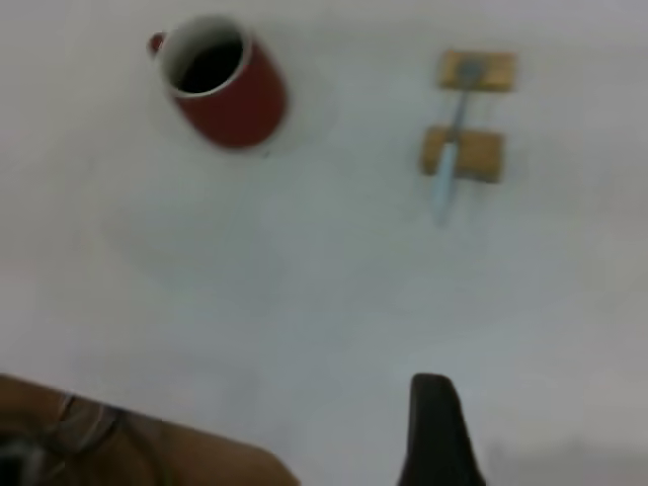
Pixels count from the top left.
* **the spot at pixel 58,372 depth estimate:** 54 cm
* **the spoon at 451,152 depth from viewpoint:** 50 cm
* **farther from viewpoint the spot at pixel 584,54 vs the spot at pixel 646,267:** the spot at pixel 584,54
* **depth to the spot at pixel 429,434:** 10 cm
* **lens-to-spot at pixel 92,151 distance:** 61 cm
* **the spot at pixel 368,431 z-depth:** 46 cm
